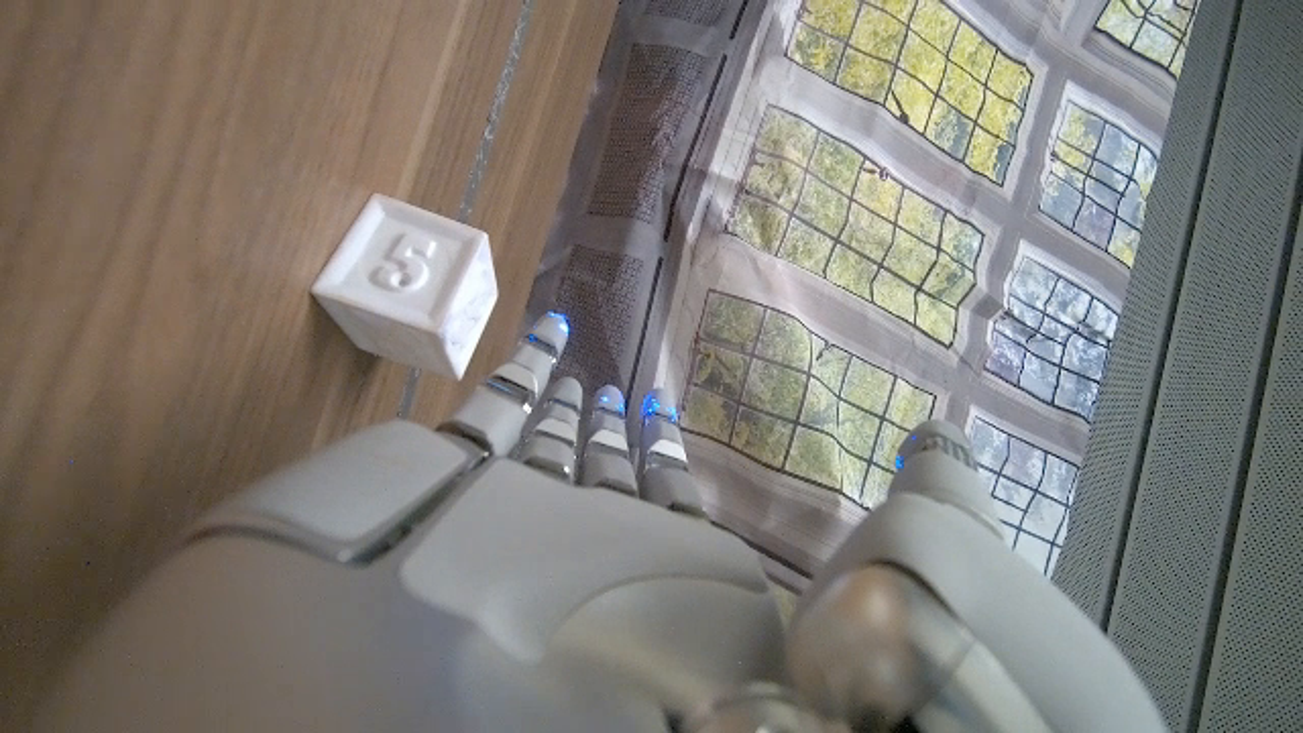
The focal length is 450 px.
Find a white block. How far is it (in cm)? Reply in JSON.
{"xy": [404, 288], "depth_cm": 19.6}
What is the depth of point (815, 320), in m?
0.549
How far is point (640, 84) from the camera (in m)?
0.560
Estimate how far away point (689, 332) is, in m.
0.548
